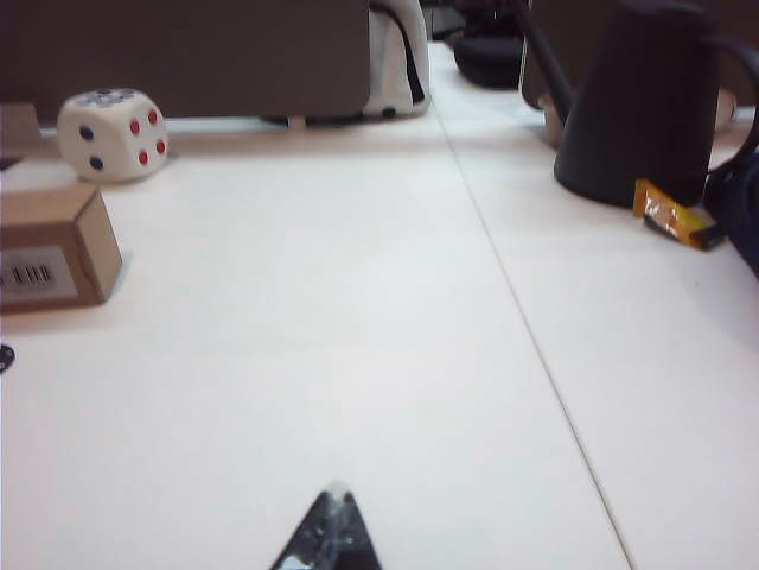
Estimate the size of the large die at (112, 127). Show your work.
True span ~ 10.3 cm
Endpoints: (112, 89), (112, 182)
Span in the image = 182 - 89 = 93 px
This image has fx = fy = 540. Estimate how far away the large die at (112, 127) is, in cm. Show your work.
Distance from the camera = focal length * true span / span in the image = 540 * 10.3 / 93 = 59.8 cm
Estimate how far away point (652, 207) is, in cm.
48.5
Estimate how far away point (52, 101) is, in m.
0.70
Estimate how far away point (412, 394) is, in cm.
30.8
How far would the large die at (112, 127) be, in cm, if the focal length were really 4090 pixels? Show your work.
Distance from the camera = focal length * true span / span in the image = 4090 * 10.3 / 93 = 453.0 cm
